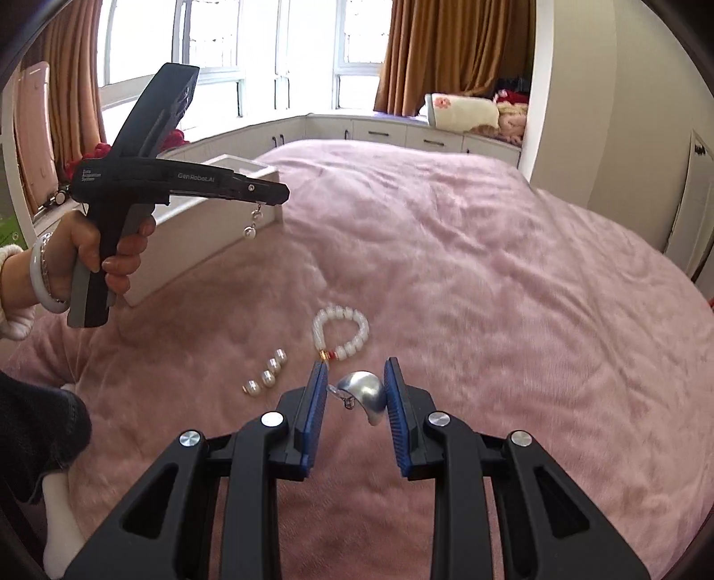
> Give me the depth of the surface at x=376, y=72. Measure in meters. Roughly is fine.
approximately 1.70 m
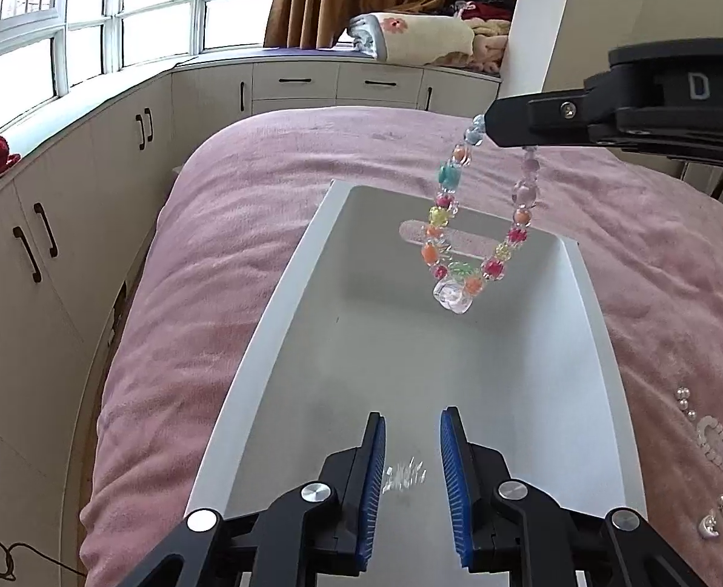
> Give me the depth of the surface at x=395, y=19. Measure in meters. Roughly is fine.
approximately 1.23 m
